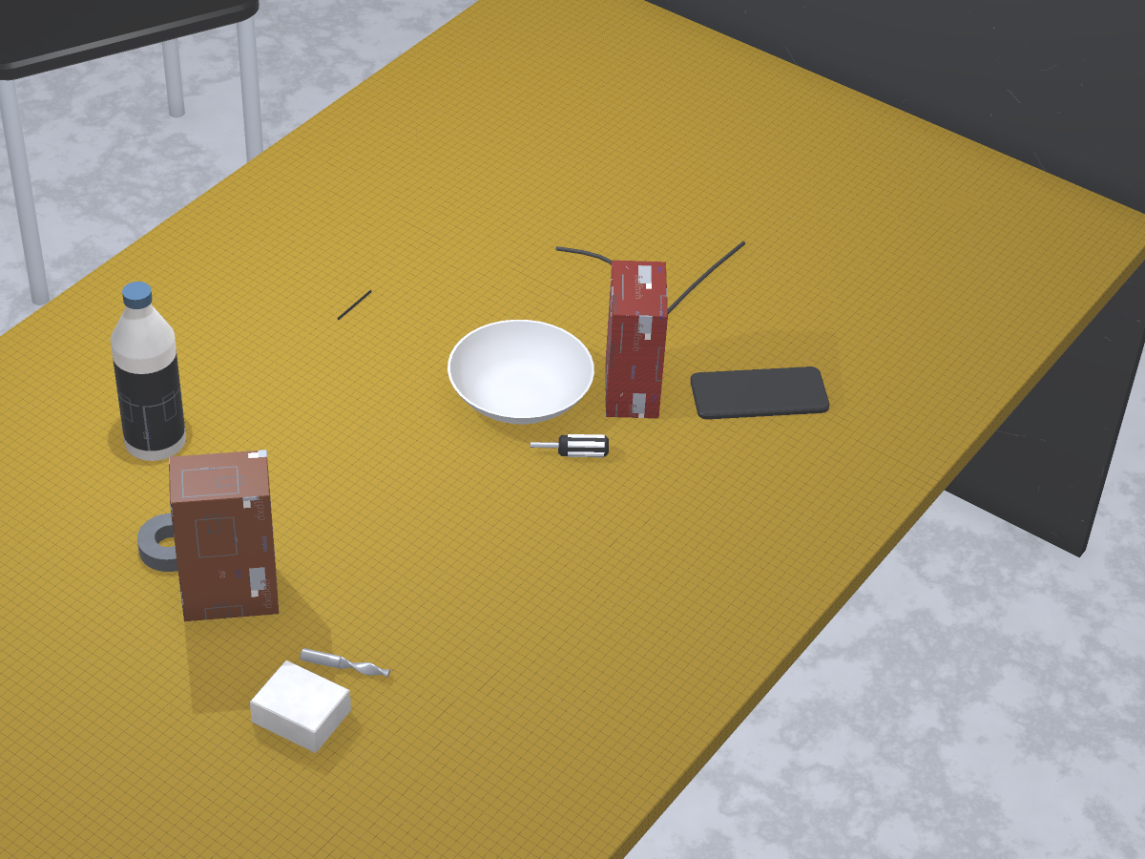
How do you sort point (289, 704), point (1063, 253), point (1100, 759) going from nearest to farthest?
point (289, 704) → point (1063, 253) → point (1100, 759)

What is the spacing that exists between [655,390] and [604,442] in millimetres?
89

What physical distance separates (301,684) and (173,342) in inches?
16.59

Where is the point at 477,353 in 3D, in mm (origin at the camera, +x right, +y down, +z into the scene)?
(-110, -88, 2605)

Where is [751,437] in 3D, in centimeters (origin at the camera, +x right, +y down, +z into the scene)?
(20.3, 0.9, 255.4)

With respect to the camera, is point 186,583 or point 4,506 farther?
point 4,506

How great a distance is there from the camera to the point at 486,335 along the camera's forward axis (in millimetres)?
2611

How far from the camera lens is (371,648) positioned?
2.306m

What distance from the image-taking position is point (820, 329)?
269.3 centimetres

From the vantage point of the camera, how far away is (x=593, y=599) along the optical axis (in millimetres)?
2366

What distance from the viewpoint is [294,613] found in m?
2.337

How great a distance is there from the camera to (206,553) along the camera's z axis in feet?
7.405

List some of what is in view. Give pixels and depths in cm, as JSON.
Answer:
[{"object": "box", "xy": [223, 534], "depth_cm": 224.3}, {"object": "screwdriver", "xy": [578, 446], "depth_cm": 250.3}]

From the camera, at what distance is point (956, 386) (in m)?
2.630

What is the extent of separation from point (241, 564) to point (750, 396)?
648 mm

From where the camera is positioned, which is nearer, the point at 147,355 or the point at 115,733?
the point at 115,733

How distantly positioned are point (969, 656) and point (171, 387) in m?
1.269

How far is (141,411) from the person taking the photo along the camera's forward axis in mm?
2439
